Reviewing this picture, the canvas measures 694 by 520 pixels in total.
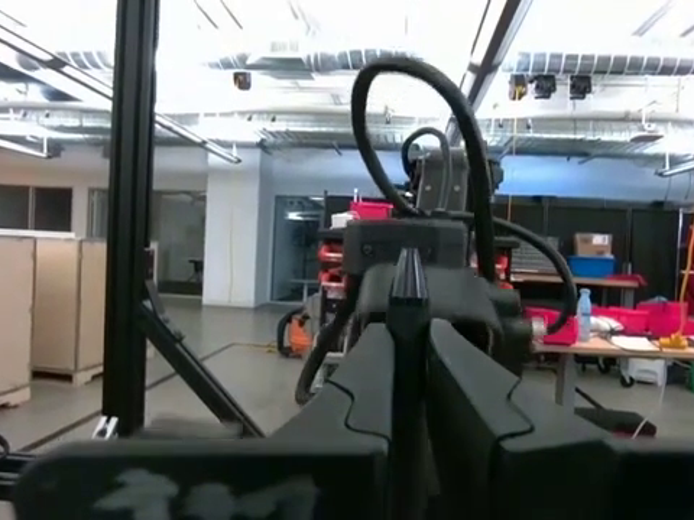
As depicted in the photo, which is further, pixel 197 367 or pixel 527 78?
pixel 527 78

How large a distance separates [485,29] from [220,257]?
377.4 centimetres

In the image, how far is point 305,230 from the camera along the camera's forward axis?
5.332 m

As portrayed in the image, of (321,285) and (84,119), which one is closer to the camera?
(321,285)

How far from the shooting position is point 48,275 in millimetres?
3478

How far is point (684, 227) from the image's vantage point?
4.032 m

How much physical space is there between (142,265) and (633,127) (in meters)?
5.142

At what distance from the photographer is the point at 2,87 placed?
4533 mm

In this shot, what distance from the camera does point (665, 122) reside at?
4257mm

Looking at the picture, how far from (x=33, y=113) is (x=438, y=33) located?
13.197 ft

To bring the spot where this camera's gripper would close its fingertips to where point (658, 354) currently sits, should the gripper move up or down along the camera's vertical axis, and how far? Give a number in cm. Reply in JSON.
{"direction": "down", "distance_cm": 38.7}

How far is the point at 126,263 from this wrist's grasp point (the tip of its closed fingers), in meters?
0.478

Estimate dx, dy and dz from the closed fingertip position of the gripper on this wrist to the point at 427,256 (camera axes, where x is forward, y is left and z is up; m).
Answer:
(0.114, -0.025, 0.021)

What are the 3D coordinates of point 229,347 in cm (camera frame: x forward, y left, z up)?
(435.4, 108.8, -81.1)

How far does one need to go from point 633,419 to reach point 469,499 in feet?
9.535

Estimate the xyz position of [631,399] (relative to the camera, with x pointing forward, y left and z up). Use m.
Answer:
(3.455, -2.161, -1.061)

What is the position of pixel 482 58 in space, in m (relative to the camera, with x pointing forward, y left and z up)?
(2.753, -0.806, 1.201)

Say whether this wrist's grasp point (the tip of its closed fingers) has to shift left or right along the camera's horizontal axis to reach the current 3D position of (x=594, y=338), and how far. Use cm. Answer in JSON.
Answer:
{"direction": "right", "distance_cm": 112.7}

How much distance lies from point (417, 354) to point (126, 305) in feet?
1.604

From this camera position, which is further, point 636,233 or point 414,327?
point 636,233

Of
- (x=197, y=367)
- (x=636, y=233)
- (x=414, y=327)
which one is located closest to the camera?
(x=414, y=327)

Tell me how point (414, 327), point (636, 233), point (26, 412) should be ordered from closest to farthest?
point (414, 327) < point (26, 412) < point (636, 233)

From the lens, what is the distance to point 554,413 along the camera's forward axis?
0.208 feet

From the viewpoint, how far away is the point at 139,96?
51.3 centimetres

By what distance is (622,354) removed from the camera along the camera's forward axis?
77.51 inches

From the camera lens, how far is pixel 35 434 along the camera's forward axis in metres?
2.688

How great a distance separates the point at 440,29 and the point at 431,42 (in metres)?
0.125
